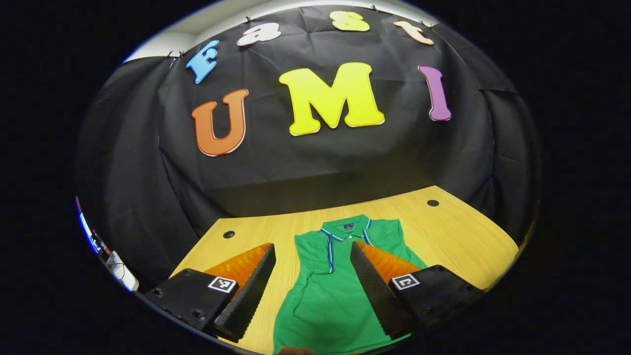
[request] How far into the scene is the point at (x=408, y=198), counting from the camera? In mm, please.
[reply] 549 mm
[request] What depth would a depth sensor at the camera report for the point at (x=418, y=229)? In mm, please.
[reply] 380 mm
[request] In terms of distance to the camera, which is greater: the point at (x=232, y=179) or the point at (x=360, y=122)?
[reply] the point at (x=232, y=179)
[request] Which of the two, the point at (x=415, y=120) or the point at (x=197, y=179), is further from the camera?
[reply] the point at (x=197, y=179)
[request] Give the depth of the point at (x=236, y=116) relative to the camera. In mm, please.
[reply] 505 mm
